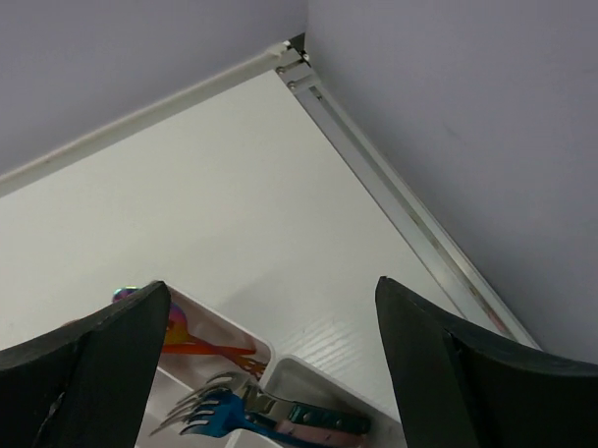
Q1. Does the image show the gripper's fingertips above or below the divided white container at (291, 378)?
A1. Above.

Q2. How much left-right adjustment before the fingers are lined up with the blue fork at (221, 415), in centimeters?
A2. 2.8 cm left.

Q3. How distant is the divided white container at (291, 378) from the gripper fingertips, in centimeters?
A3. 11.0 cm.

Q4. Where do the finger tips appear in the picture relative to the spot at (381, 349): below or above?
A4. Above.

